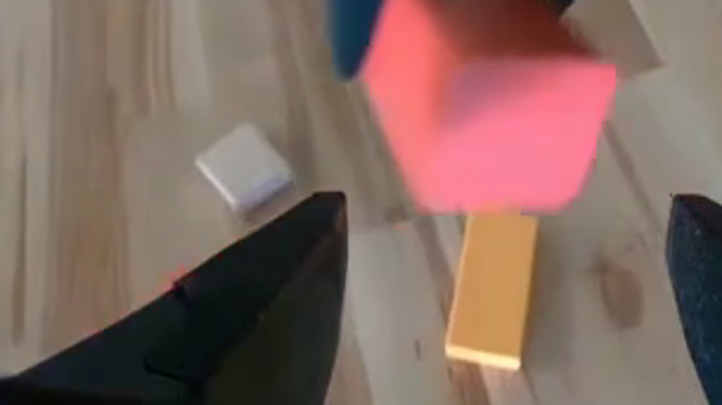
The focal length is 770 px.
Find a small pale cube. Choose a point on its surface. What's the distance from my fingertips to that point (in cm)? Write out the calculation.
Where the fingertips would meet: at (521, 234), depth ≈ 11.0 cm
Small pale cube: at (245, 166), depth ≈ 33.7 cm
Forward = object depth − fingertip depth = 33.7 − 11.0 = 22.7 cm
Right of the fingertips ≈ -10.0 cm
Down from the fingertips ≈ 1.0 cm
Total distance = √(forward² + right² + down²) = √(22.7² + (-10.0)² + 1.0²) = 24.8 cm
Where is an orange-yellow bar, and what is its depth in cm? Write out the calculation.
Pixel: (493, 287)
Edge pixels: (456, 283), (531, 295)
Span in pixels = √((531 − 456)² + (295 − 283)²) = 76 px
Actual span ≈ 3.0 cm
Distance from the camera = focal length × actual span ÷ span in pixels = 770 × 3.0 ÷ 76 = 30.4 cm
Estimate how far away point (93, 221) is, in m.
0.34
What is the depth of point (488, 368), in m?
0.30
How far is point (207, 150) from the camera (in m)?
0.35
